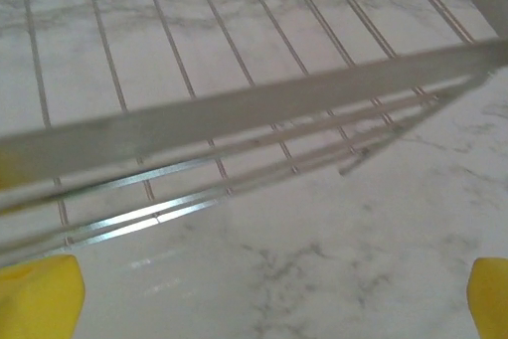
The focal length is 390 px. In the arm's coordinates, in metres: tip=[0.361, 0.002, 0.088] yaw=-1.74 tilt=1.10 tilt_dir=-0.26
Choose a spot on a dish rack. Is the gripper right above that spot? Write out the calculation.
Dish rack: pixel (254, 98)
Going straight down, the gripper lands at: (239, 335)
Error right in the image ≈ -0.011 m (measured parallel to the ground, though from here the point appears right of the landing spot)
Error up in the image ≈ 0.023 m
Image right, in the arm's axes = (cos(yaw), sin(yaw)) = (cos(-1.74), sin(-1.74)) = (-0.168, -0.986)
Image up, in the arm's axes = (-sin(yaw), cos(yaw)) = (0.986, -0.168)
Move = error right · image right + error up · image up = -0.011 · (-0.168, -0.986) + 0.023 · (0.986, -0.168) = (0.025, 0.007) m
Target = tip + move = (0.361, 0.002) + (0.025, 0.007) = (0.386, 0.009) m
Length of the move = √(0.025² + 0.007²) = 0.026 m
Lined up (within 0.02 m)? 0.026 ≥ 0.02, so no
